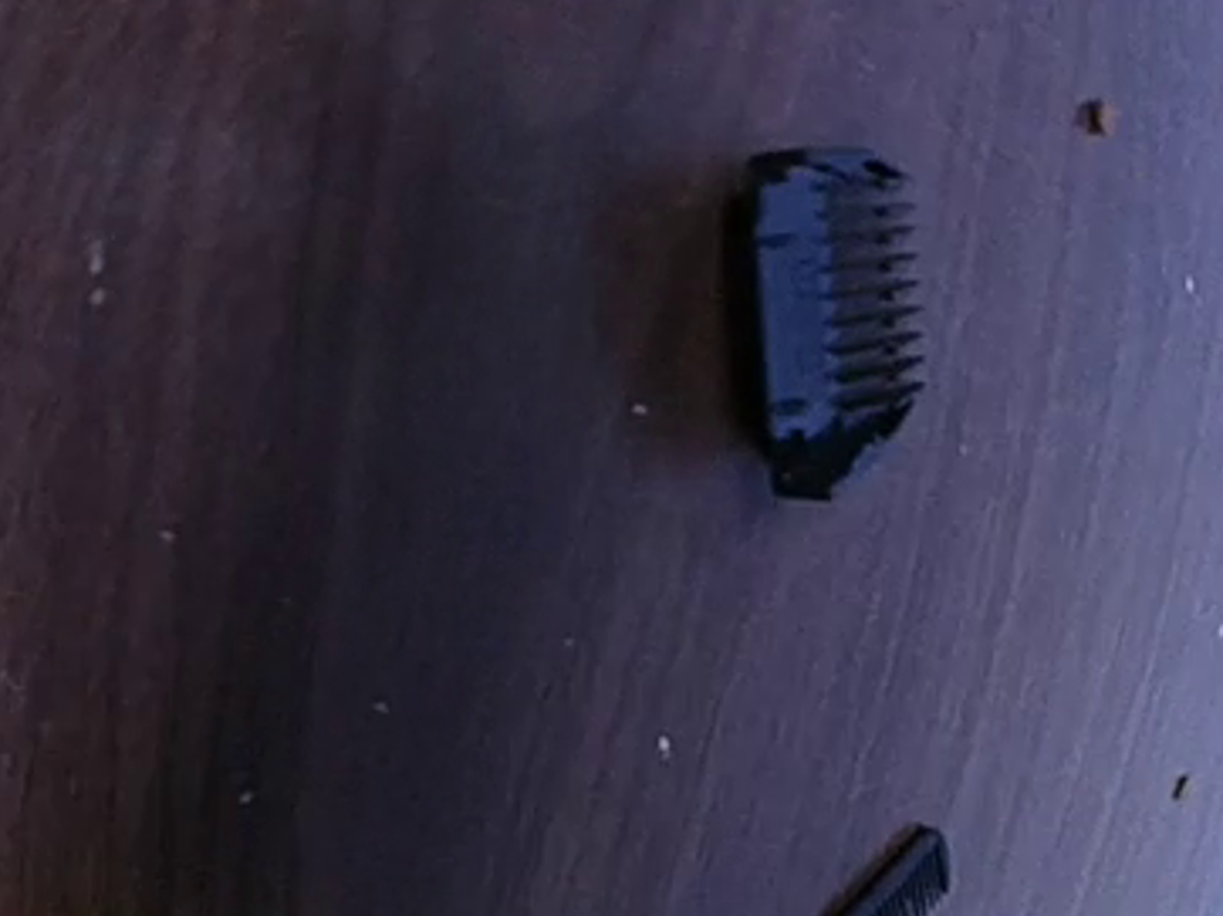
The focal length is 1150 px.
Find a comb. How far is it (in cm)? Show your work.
Position in the image: (836, 282)
Edges: (826, 148), (840, 483)
Apparent size = sqrt((840 - 826)**2 + (483 - 148)**2) = 335 px
Physical size ~ 5.3 cm
Distance from the camera = focal length * physical size / apparent size = 1150 * 5.3 / 335 = 18.2 cm
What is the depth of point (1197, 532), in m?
0.310
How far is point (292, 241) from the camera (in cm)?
13.3
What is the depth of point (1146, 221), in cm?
26.7
